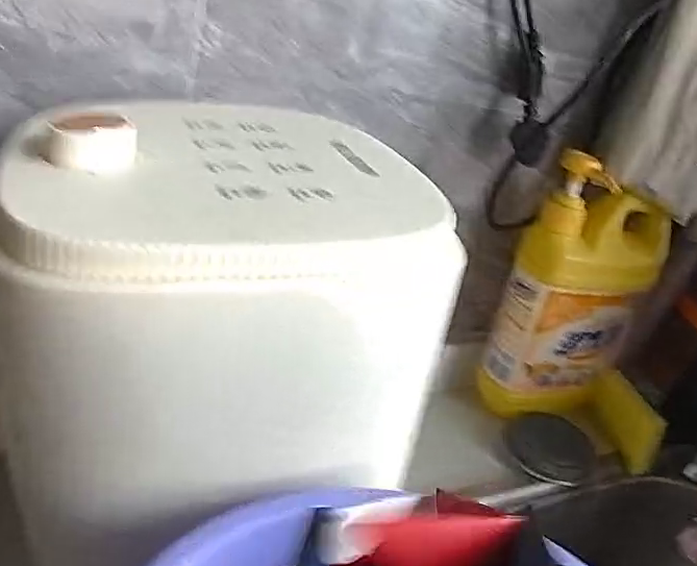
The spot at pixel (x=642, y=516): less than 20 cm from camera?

no

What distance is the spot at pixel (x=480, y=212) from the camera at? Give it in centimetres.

52.1

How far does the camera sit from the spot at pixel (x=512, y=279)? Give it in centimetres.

52.2

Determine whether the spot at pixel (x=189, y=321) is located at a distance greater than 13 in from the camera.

no

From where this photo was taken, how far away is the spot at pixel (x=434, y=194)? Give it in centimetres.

27.5

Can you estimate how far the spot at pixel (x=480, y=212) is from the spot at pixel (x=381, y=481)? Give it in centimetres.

29.9

